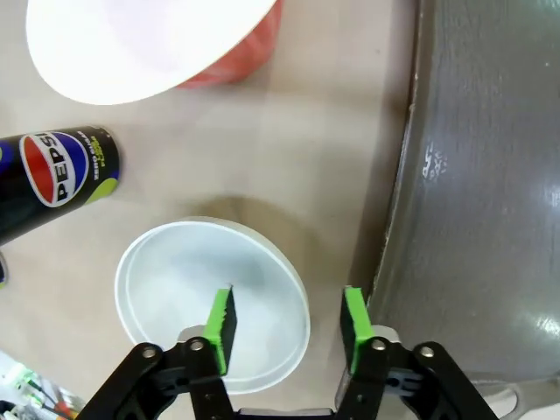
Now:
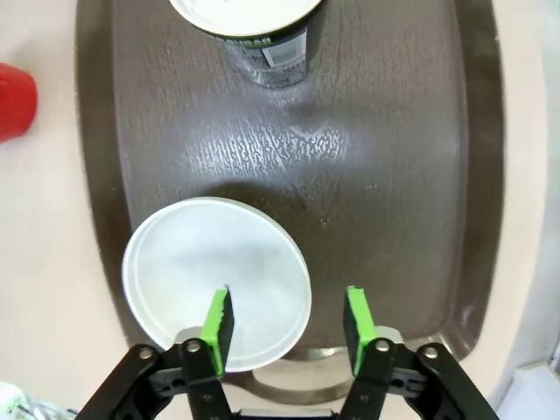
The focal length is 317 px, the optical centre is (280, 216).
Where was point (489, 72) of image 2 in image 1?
out of view
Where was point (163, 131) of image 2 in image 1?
[476, 162]
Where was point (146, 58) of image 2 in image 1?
[476, 70]
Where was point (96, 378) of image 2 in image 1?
hidden
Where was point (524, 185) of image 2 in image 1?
out of view
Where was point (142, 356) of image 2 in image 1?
on the gripper
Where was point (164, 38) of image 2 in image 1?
[496, 58]
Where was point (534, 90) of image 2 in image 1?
out of view
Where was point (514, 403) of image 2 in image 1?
out of view
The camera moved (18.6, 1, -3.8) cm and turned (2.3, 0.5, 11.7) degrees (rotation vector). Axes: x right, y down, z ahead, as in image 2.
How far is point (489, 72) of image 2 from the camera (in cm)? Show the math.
In image 1: out of view, so can't triangulate
Estimated depth ≈ 16.3 cm
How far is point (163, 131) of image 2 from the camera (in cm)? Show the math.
In image 1: (476, 162)
Lens distortion: too large to triangulate
Estimated depth ≈ 20.1 cm
